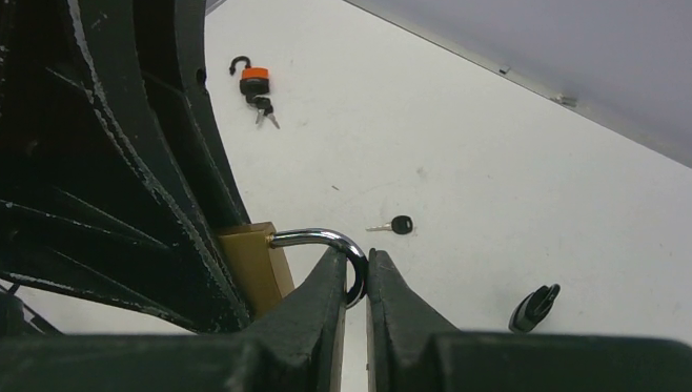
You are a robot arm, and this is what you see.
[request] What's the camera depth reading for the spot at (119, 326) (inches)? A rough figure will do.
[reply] Around 21 inches.
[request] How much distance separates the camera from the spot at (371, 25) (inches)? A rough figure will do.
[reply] Maybe 33 inches.
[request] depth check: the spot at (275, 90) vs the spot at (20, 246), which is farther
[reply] The more distant is the spot at (275, 90).
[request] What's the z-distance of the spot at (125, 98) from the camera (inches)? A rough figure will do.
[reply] Roughly 4 inches from the viewpoint.
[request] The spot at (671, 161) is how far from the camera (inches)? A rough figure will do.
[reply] The spot at (671, 161) sits about 28 inches away.
